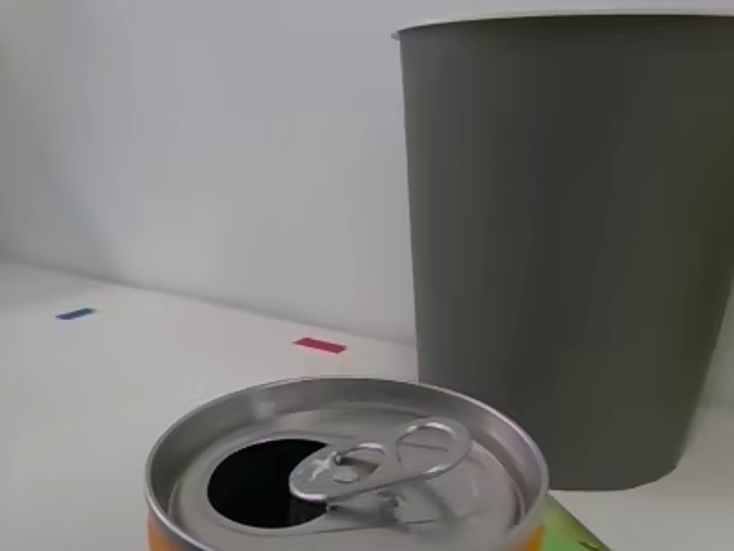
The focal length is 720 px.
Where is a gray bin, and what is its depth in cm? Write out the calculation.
Location: (578, 232)
Endpoints: (593, 15), (593, 487)
Span in pixels = 487 - 15 = 472 px
Actual span ≈ 22.9 cm
Distance = focal length * actual span / span in pixels = 720 * 22.9 / 472 = 34.9 cm
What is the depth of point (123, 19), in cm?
67.6
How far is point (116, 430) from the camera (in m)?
0.447
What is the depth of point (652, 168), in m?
0.314
